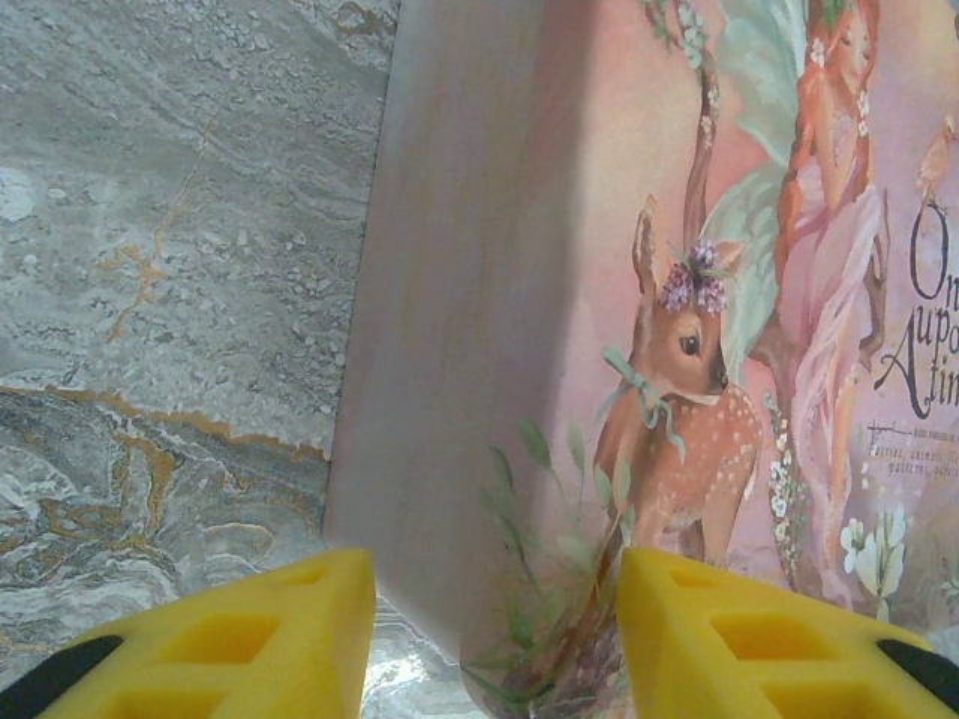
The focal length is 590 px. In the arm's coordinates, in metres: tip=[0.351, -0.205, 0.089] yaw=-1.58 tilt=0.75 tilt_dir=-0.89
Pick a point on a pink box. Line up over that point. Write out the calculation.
Pink box: pixel (645, 298)
Spot straight below the gripper: (495, 581)
Offset right in the image ≈ 0.021 m
Offset up in the image ≈ 0.045 m
Image right, in the arm's axes = (cos(yaw), sin(yaw)) = (cos(-1.58), sin(-1.58)) = (-0.009, -1.000)
Image up, in the arm's axes = (-sin(yaw), cos(yaw)) = (1.000, -0.009)
Move = offset right * image right + offset up * image up = 0.021 * (-0.009, -1.000) + 0.045 * (1.000, -0.009) = (0.045, -0.021) m
Target = tip + move = (0.351, -0.205) + (0.045, -0.021) = (0.396, -0.226) m
Distance to move = sqrt(0.045^2 + (-0.021)^2) = 0.050 m
Already lined up (within 0.02 m)? 0.050 >= 0.02, so no
